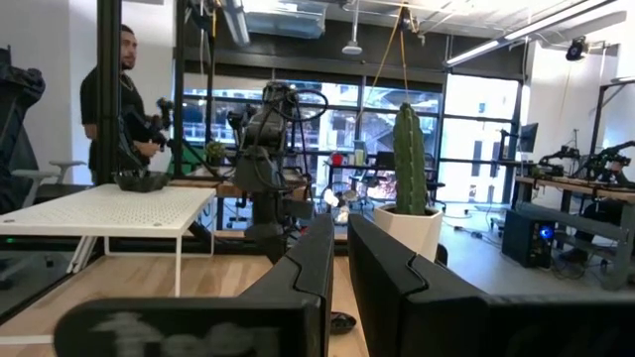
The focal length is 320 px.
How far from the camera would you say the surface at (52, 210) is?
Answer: around 17.6 inches
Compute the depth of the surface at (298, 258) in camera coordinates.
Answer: around 2.9 inches
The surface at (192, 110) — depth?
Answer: around 142.4 inches
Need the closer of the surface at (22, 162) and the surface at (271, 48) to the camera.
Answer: the surface at (22, 162)
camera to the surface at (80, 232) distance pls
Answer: around 15.4 inches
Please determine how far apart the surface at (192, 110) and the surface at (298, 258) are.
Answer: around 152.5 inches
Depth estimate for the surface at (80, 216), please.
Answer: around 16.9 inches
